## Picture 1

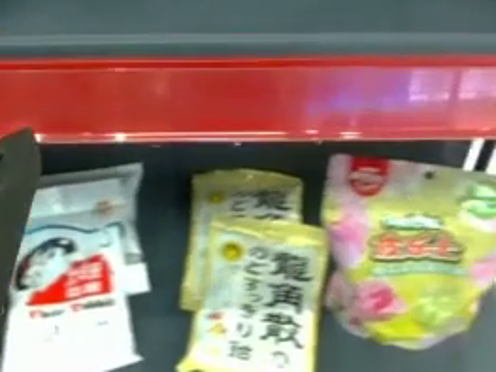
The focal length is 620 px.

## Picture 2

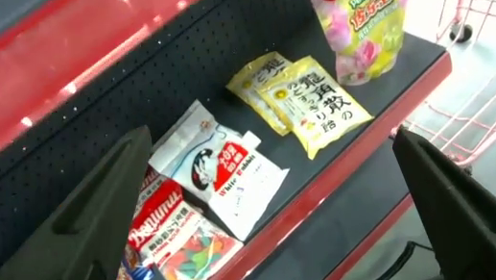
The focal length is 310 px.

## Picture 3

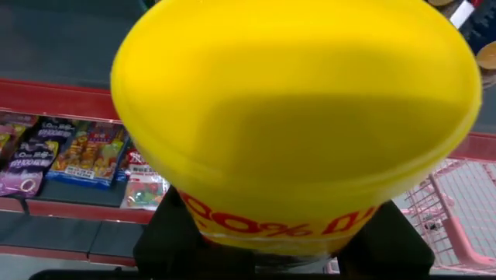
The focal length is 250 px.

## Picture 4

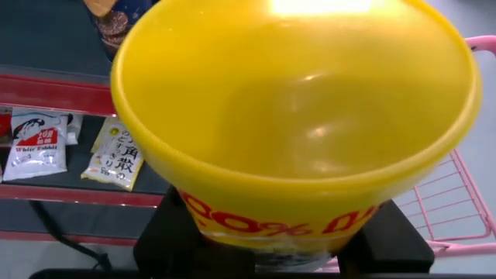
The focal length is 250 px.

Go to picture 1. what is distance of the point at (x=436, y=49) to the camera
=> Somewhere near 11.5 in.
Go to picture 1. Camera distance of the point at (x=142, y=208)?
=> Roughly 29.2 in from the viewpoint.
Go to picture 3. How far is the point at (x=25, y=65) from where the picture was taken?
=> Roughly 12.0 in from the viewpoint.
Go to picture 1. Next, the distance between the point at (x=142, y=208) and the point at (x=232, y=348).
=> About 8.4 in apart.
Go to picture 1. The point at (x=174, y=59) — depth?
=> Roughly 11.3 in from the viewpoint.
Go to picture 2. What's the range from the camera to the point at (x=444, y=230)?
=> Its depth is about 3.7 in.
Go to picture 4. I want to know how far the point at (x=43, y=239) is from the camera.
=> 37.7 in or so.
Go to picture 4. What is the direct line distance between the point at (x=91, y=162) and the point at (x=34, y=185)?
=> 5.5 in or so.
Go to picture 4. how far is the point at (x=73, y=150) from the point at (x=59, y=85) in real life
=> That's roughly 18.3 in.
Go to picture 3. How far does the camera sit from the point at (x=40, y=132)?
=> It's about 28.4 in away.
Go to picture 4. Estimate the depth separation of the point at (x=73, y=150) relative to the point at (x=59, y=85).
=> Estimated 15.2 in.
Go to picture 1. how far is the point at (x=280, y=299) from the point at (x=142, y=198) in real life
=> Somewhere around 8.5 in.
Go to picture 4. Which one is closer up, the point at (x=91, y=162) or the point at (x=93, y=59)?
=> The point at (x=93, y=59) is the nearer one.
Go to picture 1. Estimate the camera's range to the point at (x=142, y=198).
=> Approximately 29.6 in.
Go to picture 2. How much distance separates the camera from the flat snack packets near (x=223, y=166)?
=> Maybe 21.0 in.
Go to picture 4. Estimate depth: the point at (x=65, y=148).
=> I'd estimate 26.0 in.
